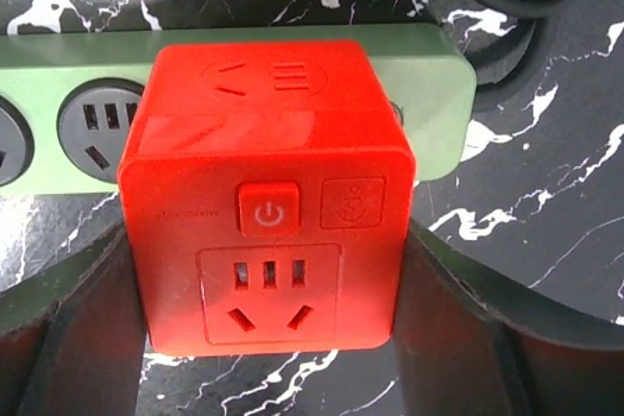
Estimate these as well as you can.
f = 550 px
Prompt: If the red cube adapter at <265, 171> stays put and the power strip at <6, 115> is nudged sideways toward it, is the power strip at <6, 115> nudged left or right?
(A) right
(B) left
Response: (A) right

Prompt: Seen from in front of a backlit sign showing this photo, does the power strip at <6, 115> appear to the left or right of the red cube adapter at <265, 171>?
(A) right
(B) left
Response: (B) left

Prompt: In a depth map where nearer surfaces are rendered brighter, which of the red cube adapter at <265, 171> or the power strip at <6, 115> would appear brighter?
(A) the red cube adapter
(B) the power strip
Response: (A) the red cube adapter

Prompt: If the two were slid sideways, each keeping its distance from the camera, until they overlapped in the picture, which of the power strip at <6, 115> or the red cube adapter at <265, 171> would be partly hidden?
(A) the power strip
(B) the red cube adapter
Response: (A) the power strip

